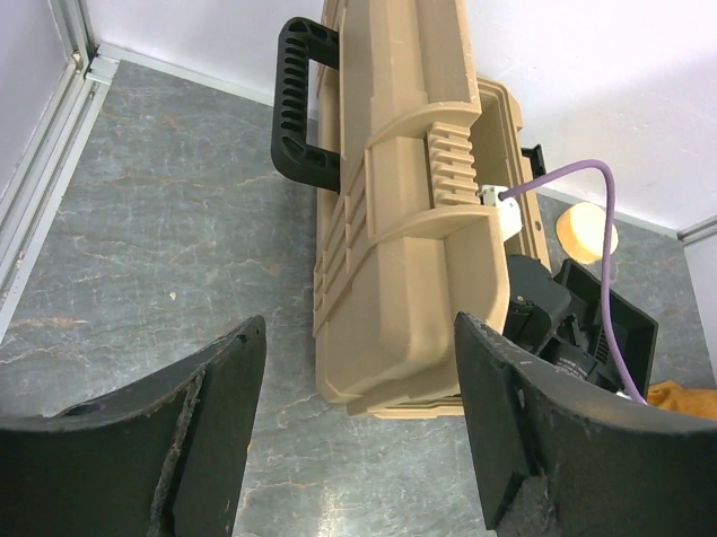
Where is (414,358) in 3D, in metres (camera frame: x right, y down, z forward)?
(0.024, 0.037, 0.184)

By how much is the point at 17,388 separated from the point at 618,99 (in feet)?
2.79

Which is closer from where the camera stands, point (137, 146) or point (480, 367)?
point (480, 367)

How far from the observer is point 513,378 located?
0.09 m

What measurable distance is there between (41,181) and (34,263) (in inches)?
4.24

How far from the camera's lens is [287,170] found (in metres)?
0.30

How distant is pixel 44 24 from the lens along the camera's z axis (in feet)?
1.78

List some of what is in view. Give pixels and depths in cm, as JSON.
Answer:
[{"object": "lid", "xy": [404, 222], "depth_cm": 19.0}]

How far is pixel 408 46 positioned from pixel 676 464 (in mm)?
246

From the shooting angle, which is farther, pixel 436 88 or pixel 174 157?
pixel 174 157

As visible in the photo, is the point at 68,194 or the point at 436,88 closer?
the point at 436,88

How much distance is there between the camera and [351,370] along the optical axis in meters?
0.27

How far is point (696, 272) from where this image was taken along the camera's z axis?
0.92 meters

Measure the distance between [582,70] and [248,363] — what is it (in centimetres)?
67.1

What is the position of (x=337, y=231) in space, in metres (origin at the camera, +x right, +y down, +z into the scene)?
(-0.014, -0.024, 0.297)

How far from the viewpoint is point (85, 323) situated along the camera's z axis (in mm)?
491

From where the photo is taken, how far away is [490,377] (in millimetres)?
106

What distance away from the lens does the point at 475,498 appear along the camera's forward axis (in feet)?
1.87
